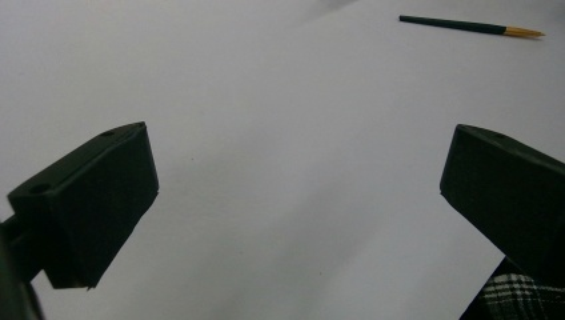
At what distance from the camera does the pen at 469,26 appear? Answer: Roughly 31.1 cm from the viewpoint.
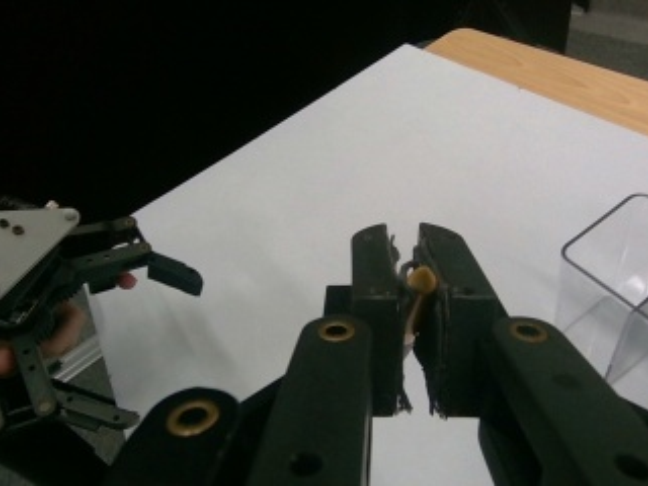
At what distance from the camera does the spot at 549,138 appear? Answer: Roughly 40.3 cm from the viewpoint.
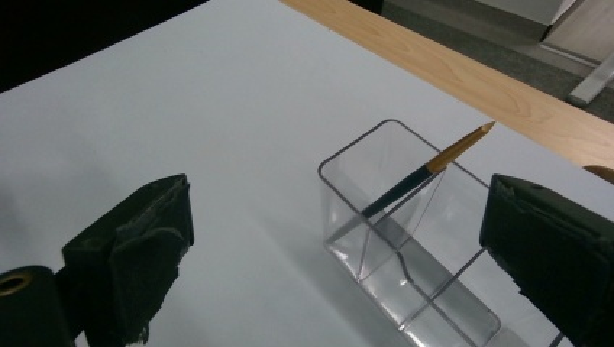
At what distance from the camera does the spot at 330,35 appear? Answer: Roughly 41.5 cm from the viewpoint.
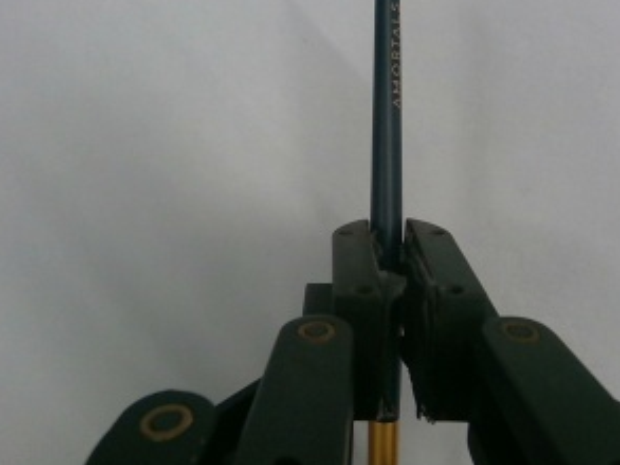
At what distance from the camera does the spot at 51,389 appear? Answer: Roughly 16.0 cm from the viewpoint.
